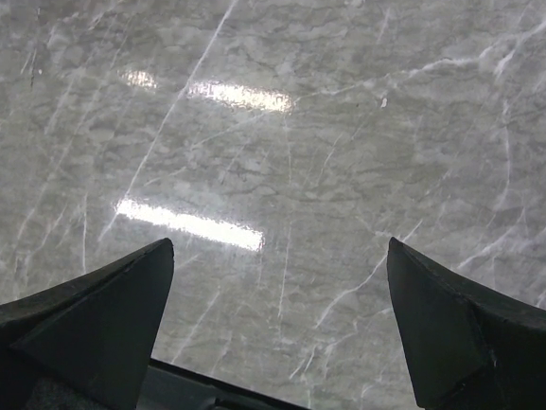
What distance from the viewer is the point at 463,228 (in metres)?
0.291

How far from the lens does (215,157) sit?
33.6 centimetres

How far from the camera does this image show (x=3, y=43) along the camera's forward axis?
0.378 meters

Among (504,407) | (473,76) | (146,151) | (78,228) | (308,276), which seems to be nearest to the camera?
(504,407)

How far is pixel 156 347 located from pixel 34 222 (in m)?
0.181

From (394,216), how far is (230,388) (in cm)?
22.4

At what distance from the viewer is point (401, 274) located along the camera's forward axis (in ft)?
0.422

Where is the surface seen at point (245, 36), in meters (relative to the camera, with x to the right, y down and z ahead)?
(-0.023, -0.144, 0.318)

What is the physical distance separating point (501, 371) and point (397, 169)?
248mm

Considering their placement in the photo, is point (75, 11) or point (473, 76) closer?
point (473, 76)

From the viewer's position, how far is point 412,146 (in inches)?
11.57

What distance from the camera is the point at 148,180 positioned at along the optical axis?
355 millimetres

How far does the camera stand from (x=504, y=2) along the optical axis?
0.267 m

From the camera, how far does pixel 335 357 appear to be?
32.8cm

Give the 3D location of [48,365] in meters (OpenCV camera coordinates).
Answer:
(-0.046, 0.033, 0.077)

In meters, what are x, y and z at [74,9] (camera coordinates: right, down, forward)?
(-0.187, -0.184, 0.355)

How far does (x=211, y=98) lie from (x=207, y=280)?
166 mm

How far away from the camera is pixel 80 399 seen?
8.9 cm

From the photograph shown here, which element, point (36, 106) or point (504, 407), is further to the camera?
point (36, 106)

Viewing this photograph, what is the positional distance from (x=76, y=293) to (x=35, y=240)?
359mm

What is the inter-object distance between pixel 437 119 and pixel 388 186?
65 millimetres

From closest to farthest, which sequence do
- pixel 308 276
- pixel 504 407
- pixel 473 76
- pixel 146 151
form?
1. pixel 504 407
2. pixel 473 76
3. pixel 308 276
4. pixel 146 151
